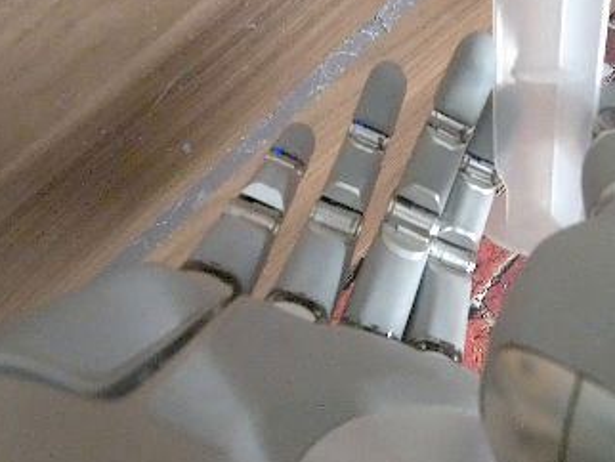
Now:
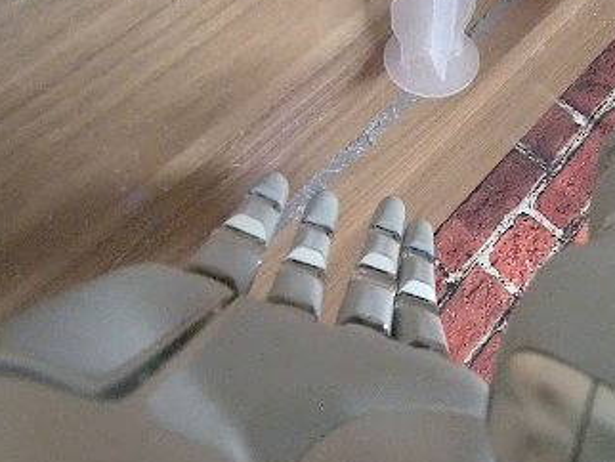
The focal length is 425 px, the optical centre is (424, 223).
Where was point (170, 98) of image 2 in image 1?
out of view
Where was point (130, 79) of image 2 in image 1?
out of view
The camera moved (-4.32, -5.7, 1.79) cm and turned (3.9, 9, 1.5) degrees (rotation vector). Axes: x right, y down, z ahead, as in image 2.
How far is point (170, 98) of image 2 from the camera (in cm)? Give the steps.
In image 1: out of view, so can't triangulate
Estimated depth ≈ 16.1 cm
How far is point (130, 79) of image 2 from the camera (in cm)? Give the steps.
In image 1: out of view, so can't triangulate
Estimated depth ≈ 14.6 cm
